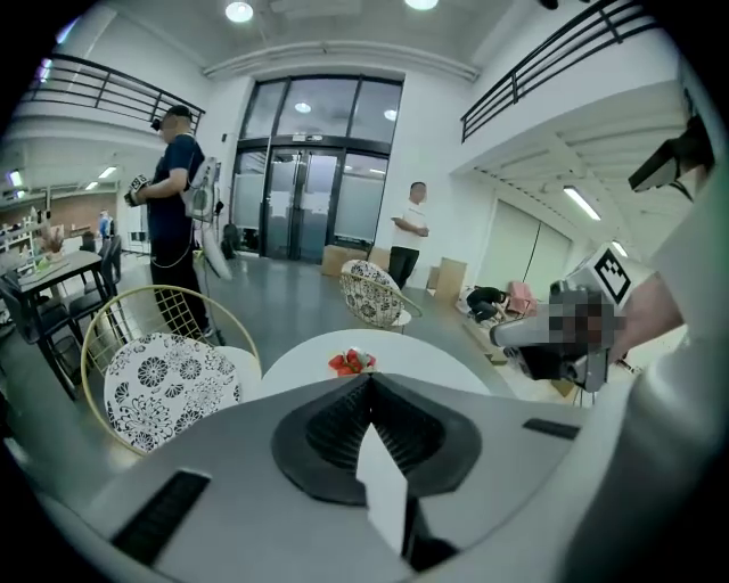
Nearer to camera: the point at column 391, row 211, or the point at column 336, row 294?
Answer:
The point at column 336, row 294 is nearer.
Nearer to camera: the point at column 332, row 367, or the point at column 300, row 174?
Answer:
The point at column 332, row 367 is nearer.
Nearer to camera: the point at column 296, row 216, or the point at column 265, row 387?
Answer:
The point at column 265, row 387 is nearer.
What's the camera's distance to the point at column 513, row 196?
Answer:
Looks like 2.9 meters.
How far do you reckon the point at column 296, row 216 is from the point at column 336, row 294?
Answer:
Somewhere around 2.1 meters.
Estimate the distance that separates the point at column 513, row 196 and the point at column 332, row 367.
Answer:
Best guess: 4.8 meters.
